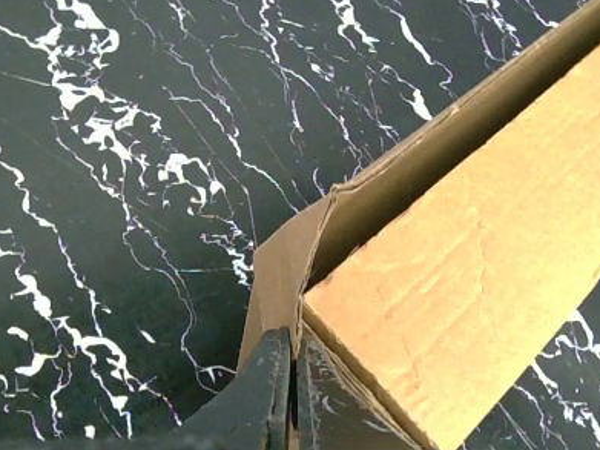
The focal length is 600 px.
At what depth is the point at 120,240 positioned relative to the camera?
1.183ft

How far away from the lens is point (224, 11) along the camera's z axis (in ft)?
1.52

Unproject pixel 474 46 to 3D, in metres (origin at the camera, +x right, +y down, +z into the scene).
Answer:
(0.145, -0.146, 0.504)

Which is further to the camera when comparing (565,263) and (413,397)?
(565,263)

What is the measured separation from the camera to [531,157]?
226mm

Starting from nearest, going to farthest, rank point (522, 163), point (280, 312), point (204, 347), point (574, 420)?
point (280, 312)
point (522, 163)
point (204, 347)
point (574, 420)

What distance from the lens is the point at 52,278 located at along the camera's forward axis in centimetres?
34.1

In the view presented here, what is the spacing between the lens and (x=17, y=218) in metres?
0.35

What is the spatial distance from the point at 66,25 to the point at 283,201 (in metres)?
0.20

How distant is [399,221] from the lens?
19.1 cm

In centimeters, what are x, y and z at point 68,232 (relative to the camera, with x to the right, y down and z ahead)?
(-13.7, 0.5, 35.6)

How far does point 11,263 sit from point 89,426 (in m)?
0.10

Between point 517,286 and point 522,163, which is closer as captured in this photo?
point 517,286

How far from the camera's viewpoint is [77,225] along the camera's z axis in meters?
0.36

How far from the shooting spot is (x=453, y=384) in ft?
0.58

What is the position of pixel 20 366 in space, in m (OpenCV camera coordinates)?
(-0.150, 0.076, 0.315)

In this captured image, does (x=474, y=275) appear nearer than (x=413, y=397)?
No

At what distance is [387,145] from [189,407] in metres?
0.23

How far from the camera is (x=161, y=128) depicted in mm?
403

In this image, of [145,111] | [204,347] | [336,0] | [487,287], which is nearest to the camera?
[487,287]

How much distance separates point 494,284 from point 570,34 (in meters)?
0.13

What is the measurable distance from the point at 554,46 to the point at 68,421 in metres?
0.29

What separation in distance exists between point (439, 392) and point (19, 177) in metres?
0.30
